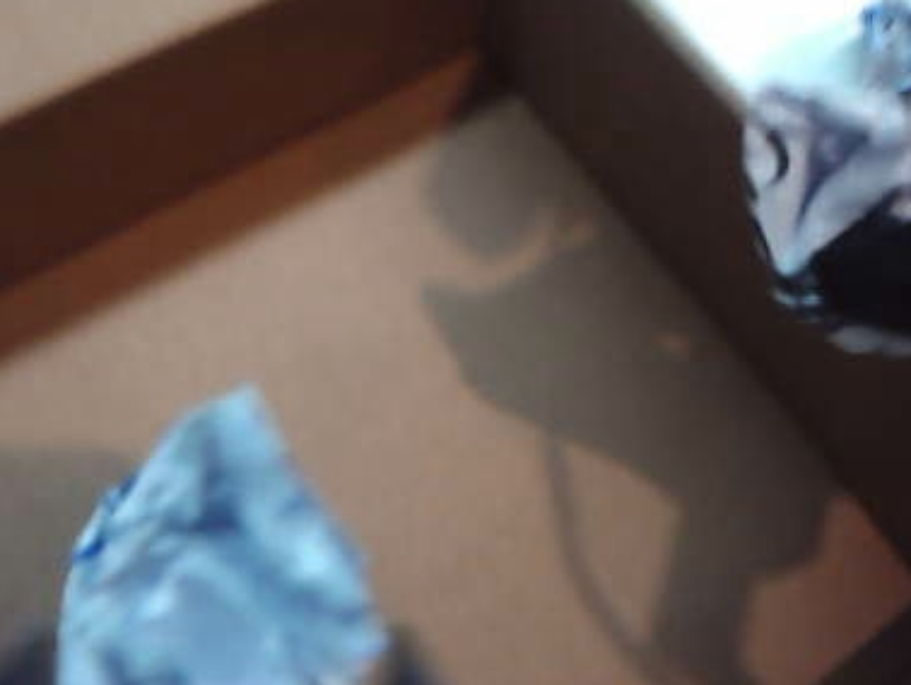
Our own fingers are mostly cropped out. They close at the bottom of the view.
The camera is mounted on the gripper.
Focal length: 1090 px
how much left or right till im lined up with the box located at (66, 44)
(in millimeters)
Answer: 45 mm to the left.
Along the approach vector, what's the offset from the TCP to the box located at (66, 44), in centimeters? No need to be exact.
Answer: About 15 cm.
